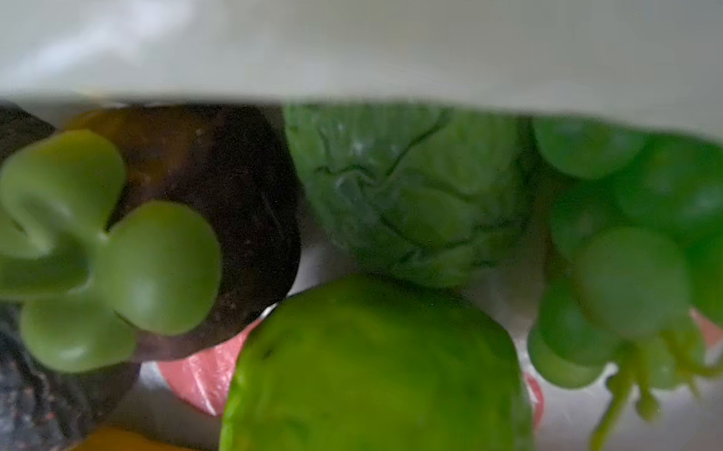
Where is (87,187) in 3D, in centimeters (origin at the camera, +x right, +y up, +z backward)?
(-4.8, 0.6, -7.8)

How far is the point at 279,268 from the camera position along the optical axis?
10.6cm

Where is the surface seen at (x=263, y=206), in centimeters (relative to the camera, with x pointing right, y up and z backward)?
(-2.2, 0.4, -10.0)

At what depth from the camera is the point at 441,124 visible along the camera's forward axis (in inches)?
2.96

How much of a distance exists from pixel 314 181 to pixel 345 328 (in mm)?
28

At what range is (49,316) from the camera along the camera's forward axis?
0.258ft

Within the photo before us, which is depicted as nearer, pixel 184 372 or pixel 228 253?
pixel 228 253

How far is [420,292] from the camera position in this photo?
9.2cm

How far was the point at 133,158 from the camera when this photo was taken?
8.8cm

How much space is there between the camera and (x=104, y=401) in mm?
97

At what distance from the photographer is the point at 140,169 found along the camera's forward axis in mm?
87

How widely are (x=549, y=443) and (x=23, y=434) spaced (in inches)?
5.43

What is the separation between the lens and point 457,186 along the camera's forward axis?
0.078 m

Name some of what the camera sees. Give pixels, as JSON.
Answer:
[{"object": "green bumpy fruit", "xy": [370, 384]}]

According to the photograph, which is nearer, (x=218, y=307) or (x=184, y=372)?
(x=218, y=307)

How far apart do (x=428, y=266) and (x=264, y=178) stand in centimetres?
4.3

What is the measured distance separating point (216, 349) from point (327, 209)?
2.83 inches

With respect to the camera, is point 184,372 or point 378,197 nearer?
point 378,197
